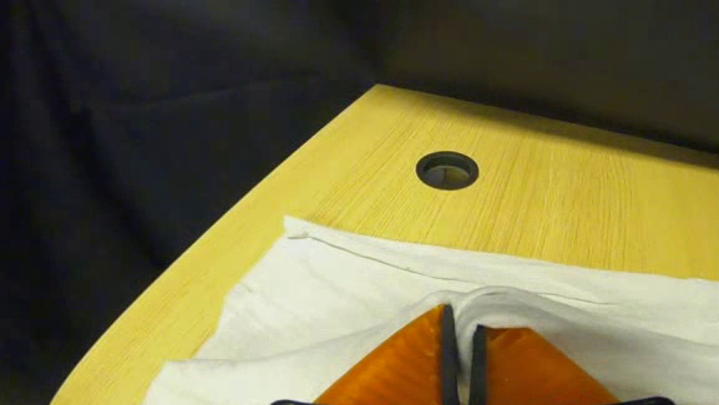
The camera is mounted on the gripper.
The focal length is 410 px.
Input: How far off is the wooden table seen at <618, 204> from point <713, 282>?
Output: 0.11 meters.
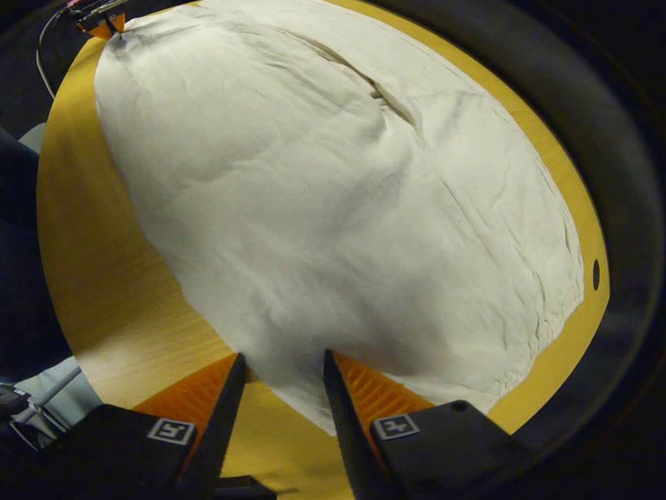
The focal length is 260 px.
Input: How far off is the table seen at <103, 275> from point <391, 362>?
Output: 0.22 meters.
